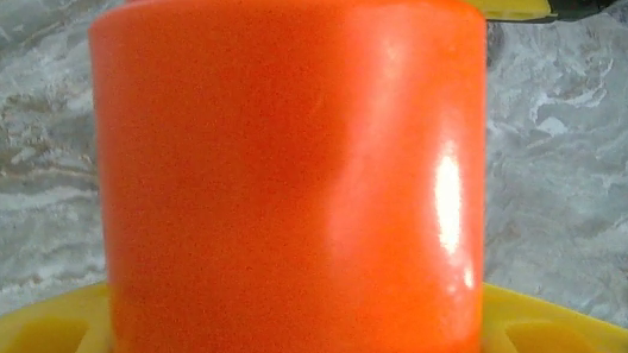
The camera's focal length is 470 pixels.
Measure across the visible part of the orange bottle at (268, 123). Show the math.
True size ≈ 5.0 cm
Edge pixels: (98, 123), (483, 123)
Size in pixels = 483 - 98 = 385 px
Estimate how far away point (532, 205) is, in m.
0.403
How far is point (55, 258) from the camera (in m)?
0.295
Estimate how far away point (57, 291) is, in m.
0.286
